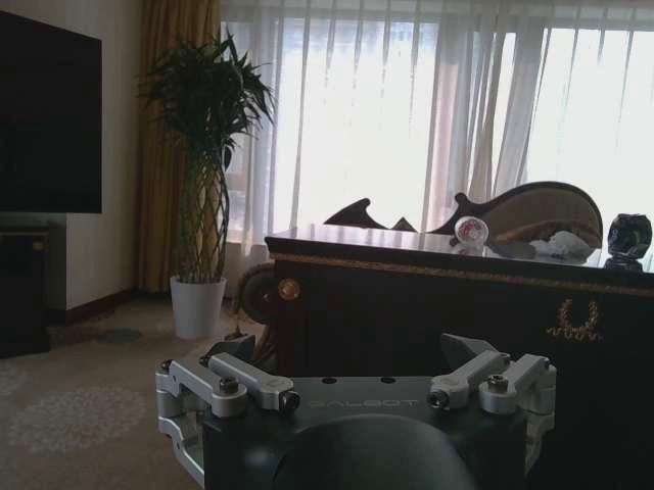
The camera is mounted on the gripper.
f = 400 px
* **the point at <419, 66> depth:** 9.2 ft
* **the point at <138, 378> depth:** 6.0 ft
* **farther item, the point at <43, 441> vs the point at <151, 292>:** the point at <151, 292>
* **front-most of the point at <268, 345>, the point at <94, 242>:** the point at <268, 345>
* **lens-to-point at <145, 233> distance:** 9.7 ft
* **Euclidean the point at <43, 441>–the point at <94, 242>:** 4.9 ft
* **the point at <419, 66> to the point at <138, 378> dist:** 8.5 ft
